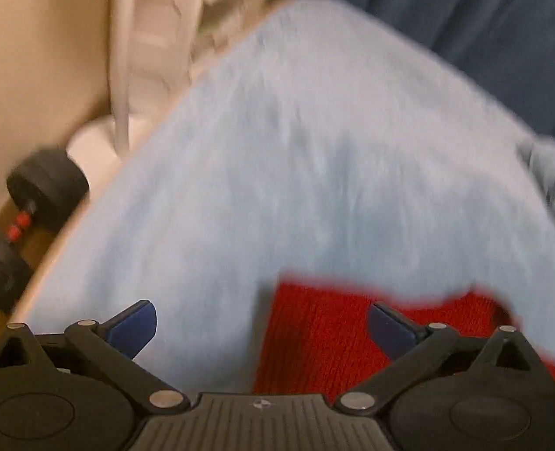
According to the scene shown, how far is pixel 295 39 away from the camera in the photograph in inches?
24.36

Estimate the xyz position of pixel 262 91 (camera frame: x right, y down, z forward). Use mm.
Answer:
(-21, -196, 450)

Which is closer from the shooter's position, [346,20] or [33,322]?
[33,322]

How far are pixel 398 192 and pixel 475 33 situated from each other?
3.151ft

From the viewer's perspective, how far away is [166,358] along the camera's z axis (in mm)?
218

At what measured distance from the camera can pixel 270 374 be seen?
204 millimetres

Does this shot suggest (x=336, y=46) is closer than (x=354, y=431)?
No

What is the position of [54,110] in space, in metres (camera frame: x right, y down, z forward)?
(-0.559, -0.293, 0.644)

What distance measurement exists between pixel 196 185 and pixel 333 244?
0.153 meters

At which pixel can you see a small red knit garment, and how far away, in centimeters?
(317, 340), 22.4 centimeters

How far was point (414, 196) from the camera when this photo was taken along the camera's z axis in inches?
17.48

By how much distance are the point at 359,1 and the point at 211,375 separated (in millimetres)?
1176

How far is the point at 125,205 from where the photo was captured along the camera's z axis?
281mm

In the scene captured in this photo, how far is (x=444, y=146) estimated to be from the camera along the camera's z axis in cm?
58.0

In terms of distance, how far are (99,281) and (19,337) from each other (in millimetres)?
178

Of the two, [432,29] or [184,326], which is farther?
[432,29]

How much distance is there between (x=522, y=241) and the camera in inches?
20.20

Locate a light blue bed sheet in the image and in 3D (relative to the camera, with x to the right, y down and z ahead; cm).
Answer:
(295, 151), at (2.2, -9.1, 39.6)

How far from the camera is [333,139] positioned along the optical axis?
44.3cm
